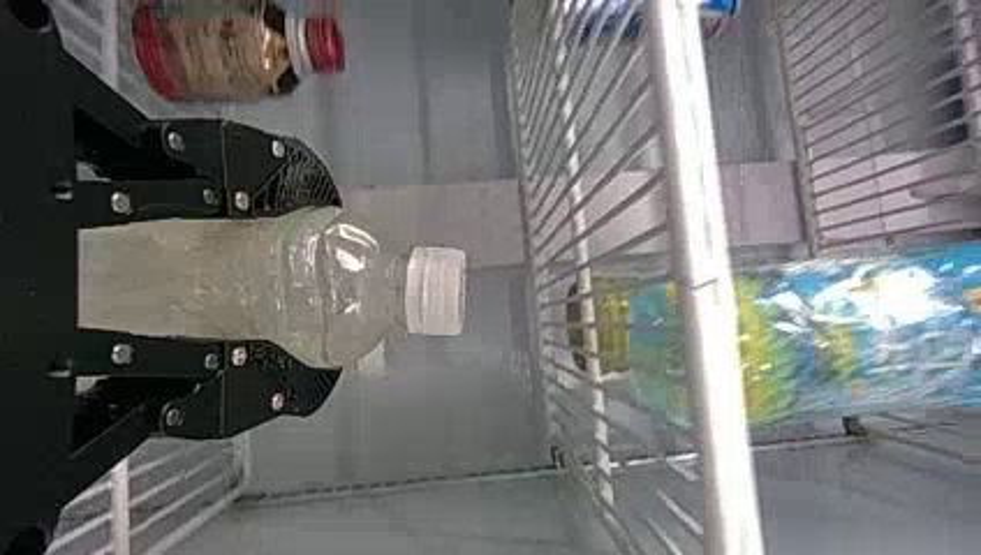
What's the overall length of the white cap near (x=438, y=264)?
Maybe 27 millimetres.
